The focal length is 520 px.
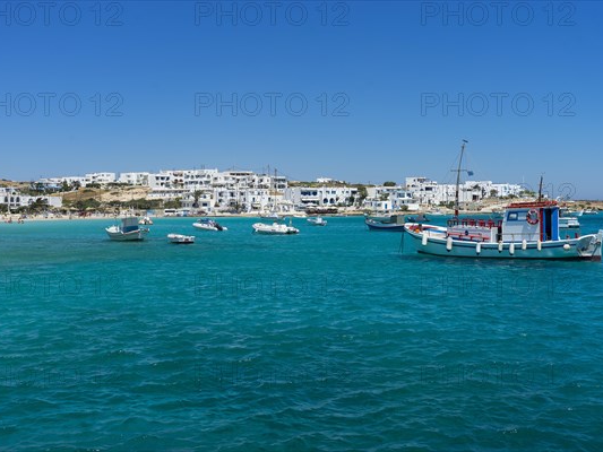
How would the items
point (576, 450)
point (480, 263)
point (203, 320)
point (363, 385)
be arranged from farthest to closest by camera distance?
1. point (480, 263)
2. point (203, 320)
3. point (363, 385)
4. point (576, 450)

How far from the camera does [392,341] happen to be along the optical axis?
17804mm

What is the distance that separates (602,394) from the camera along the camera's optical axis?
12997 mm

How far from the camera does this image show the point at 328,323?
20.6 m

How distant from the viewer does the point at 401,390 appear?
13.1 metres

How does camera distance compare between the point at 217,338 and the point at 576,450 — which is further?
the point at 217,338

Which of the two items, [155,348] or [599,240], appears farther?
[599,240]

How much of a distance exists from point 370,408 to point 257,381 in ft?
11.0

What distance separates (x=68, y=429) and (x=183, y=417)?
2390 mm

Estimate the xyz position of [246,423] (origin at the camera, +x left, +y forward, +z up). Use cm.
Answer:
(119, 1128, -425)

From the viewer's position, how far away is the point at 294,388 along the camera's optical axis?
13.3m

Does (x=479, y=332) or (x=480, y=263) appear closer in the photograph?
(x=479, y=332)

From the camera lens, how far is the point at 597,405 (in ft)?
40.5

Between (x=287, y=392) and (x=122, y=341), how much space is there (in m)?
7.67

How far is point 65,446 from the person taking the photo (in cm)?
1043

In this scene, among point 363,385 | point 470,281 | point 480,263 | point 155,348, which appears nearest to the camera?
point 363,385

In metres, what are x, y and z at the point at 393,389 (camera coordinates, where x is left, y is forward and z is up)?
(-2.32, 13.22, -4.13)

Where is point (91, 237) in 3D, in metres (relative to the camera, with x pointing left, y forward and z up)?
(31.62, 78.99, -1.80)

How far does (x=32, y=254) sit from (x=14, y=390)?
4392 cm

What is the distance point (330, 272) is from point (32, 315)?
20.3m

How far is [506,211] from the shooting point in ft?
143

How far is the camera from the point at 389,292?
1124 inches

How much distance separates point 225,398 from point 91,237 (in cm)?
7271
